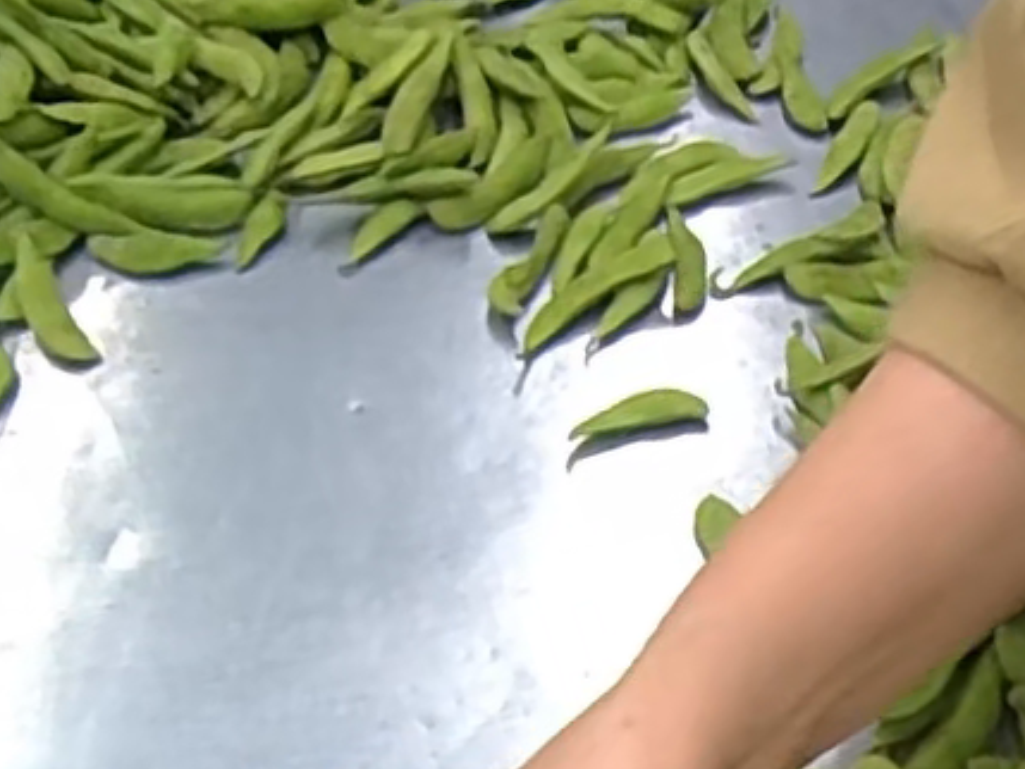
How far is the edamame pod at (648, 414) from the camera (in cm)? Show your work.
Edges: (570, 428), (708, 408)
True span ~ 4.9 cm
Apparent span = sqrt((708 - 570)**2 + (428 - 408)**2) = 139 px
Focal length ~ 1420 px
Depth = focal length * true span / apparent span = 1420 * 4.9 / 139 = 50.1 cm
